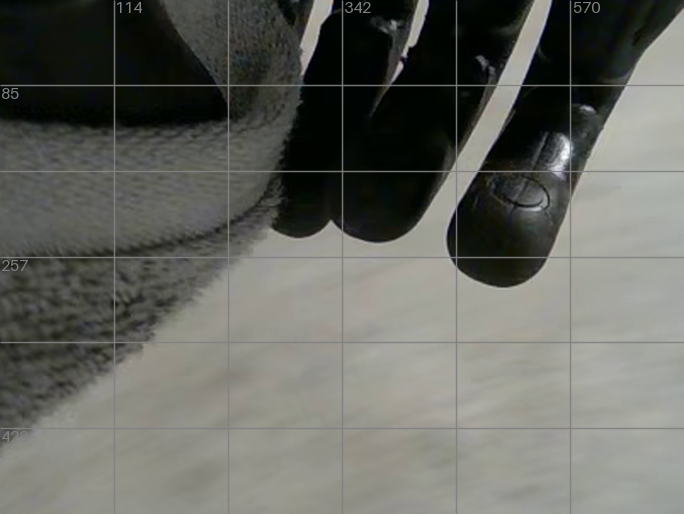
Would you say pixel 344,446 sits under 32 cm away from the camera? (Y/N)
N.
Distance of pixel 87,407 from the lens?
About 52.1 cm.
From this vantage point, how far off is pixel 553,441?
About 58.0 cm.
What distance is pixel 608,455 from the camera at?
About 58.5 cm.
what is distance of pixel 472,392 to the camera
About 58.3 cm.
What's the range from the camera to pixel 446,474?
About 55.3 cm.
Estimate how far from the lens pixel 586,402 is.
About 60.0 cm.
